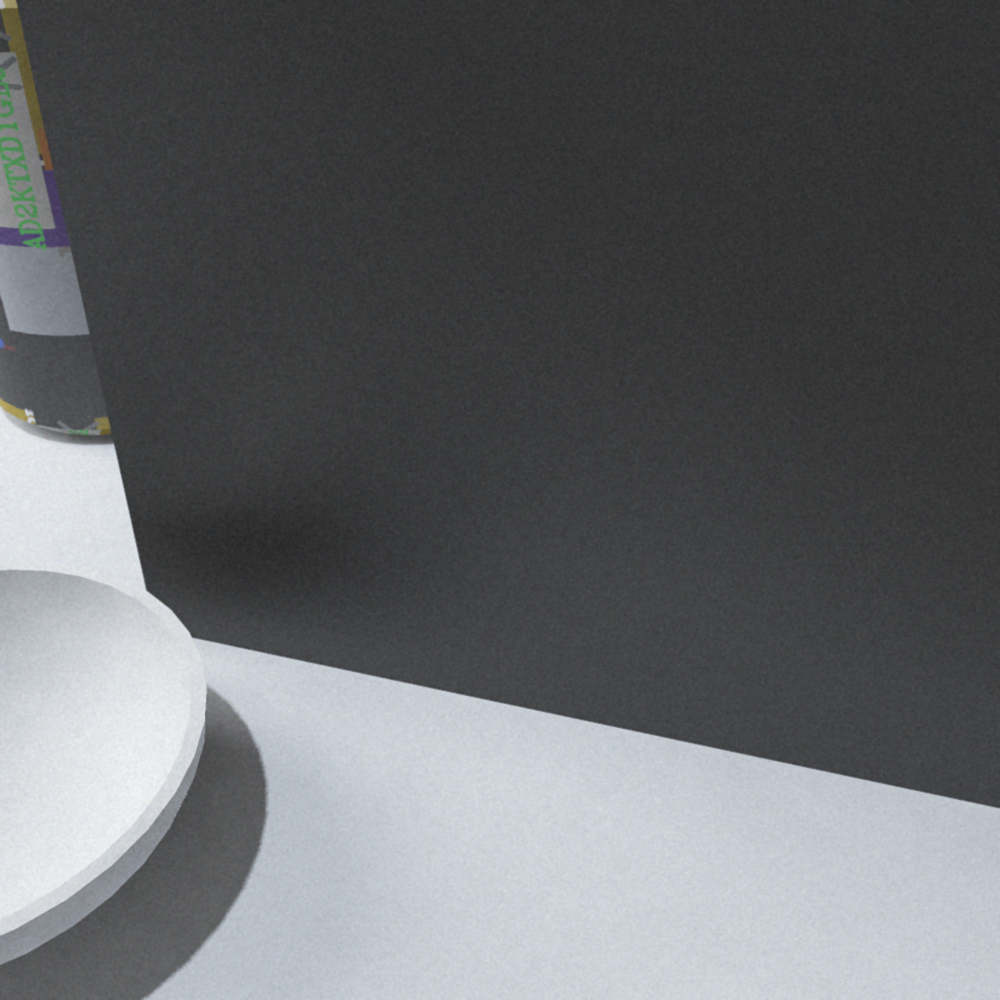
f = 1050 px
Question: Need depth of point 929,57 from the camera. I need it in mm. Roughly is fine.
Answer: 151 millimetres.

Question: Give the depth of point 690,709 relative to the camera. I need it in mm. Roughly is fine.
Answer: 241 millimetres.

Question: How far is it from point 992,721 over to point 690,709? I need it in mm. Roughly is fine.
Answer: 63 millimetres.

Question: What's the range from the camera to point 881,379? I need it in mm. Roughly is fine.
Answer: 182 millimetres.

